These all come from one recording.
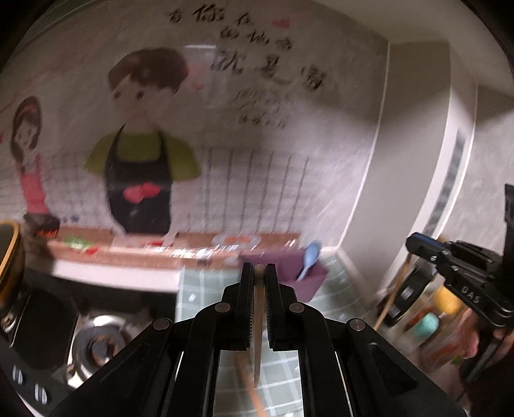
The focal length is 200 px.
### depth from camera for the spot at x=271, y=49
roughly 27.3 cm

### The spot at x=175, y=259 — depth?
roughly 45.7 cm

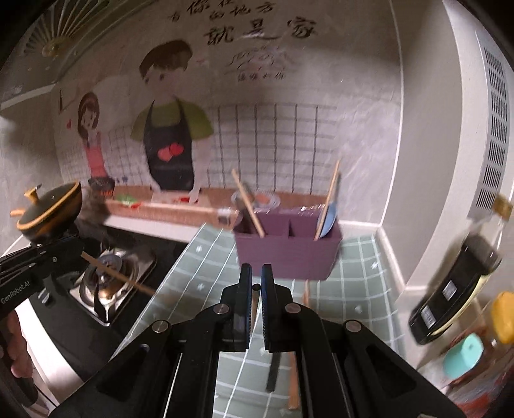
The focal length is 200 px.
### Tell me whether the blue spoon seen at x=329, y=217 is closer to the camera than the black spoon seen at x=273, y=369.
nope

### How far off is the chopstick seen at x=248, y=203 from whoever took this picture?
roughly 38.6 cm

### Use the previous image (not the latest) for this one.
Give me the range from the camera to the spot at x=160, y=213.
roughly 40.1 cm

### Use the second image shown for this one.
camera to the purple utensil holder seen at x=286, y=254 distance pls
roughly 33.8 cm

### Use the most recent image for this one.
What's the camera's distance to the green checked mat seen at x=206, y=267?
roughly 40.9 cm

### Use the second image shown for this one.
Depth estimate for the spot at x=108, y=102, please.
roughly 40.7 cm

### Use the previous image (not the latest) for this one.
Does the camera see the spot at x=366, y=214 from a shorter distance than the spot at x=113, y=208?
nope

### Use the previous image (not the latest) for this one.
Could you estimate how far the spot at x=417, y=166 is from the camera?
roughly 29.7 cm

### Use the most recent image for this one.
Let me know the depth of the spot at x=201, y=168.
roughly 46.0 cm

